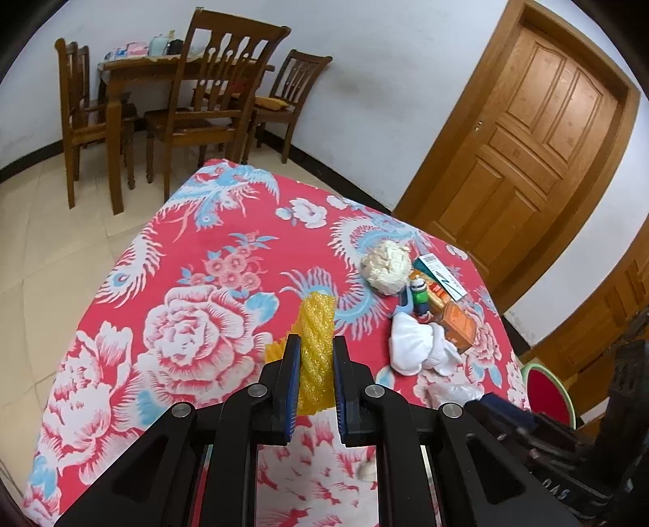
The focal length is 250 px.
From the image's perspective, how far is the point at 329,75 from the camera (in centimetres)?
135.3

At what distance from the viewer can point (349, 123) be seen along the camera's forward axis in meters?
1.45

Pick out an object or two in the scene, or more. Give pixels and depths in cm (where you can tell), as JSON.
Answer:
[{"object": "red floral tablecloth", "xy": [195, 324], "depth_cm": 18.5}, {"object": "wooden door", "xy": [527, 162]}, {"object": "wooden table", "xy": [122, 81]}, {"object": "small green-capped bottle", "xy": [419, 294], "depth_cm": 28.4}, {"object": "yellow ridged wrapper", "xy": [314, 345], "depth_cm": 10.9}]

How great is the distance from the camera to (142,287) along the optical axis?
0.605 ft

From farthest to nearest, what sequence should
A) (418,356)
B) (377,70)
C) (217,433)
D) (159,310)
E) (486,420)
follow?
(377,70)
(418,356)
(159,310)
(486,420)
(217,433)

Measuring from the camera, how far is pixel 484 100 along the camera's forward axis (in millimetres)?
976

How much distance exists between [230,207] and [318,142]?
1.64 meters

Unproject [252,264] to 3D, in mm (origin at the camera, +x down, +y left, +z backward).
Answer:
(-13, 69, -253)

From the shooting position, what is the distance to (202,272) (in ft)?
0.73

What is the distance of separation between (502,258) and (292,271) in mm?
1630

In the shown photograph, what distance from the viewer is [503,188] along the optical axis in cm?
116.7

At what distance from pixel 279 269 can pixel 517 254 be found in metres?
1.66

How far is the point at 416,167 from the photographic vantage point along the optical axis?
52.10 inches

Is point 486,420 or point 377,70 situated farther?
point 377,70

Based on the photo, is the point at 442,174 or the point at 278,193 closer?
the point at 278,193

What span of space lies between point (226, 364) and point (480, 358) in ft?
1.04

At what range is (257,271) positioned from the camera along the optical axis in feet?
0.82

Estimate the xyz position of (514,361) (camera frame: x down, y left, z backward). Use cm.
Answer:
(14.1, -32.9, -30.9)
